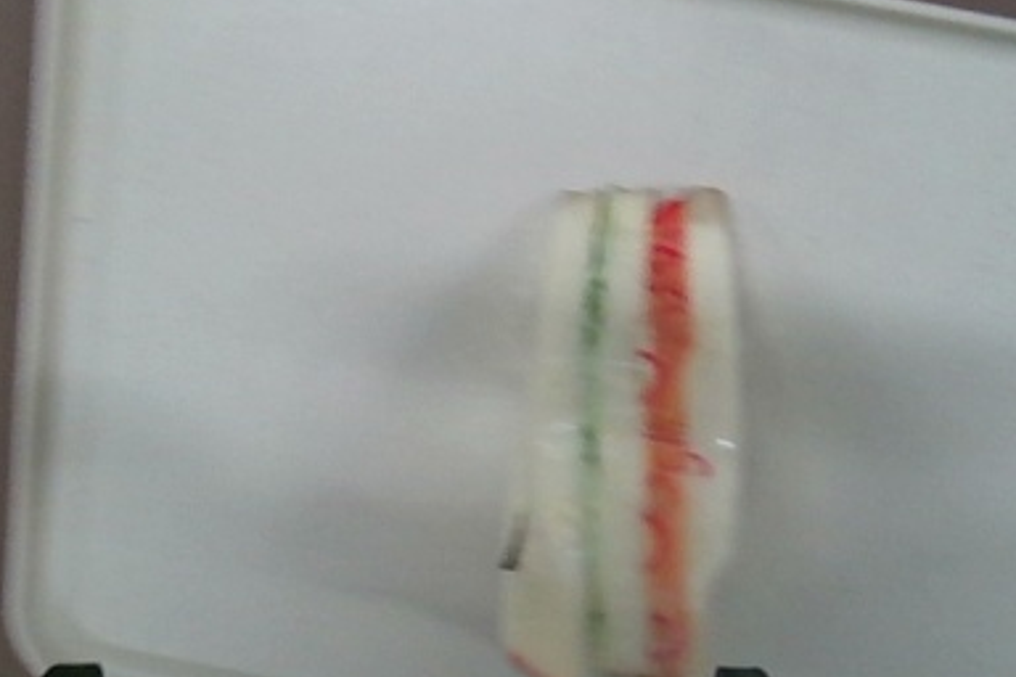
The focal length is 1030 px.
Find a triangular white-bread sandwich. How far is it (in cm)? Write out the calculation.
Location: (620, 548)
Edge pixels: (528, 441), (735, 469)
Size in pixels = sqrt((735 - 528)^2 + (469 - 441)^2) = 209 px
Real size: about 5.1 cm
Depth = focal length * real size / size in pixels = 1030 * 5.1 / 209 = 25.1 cm
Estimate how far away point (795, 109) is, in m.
0.289
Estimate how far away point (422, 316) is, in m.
0.313
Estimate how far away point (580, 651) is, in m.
0.240
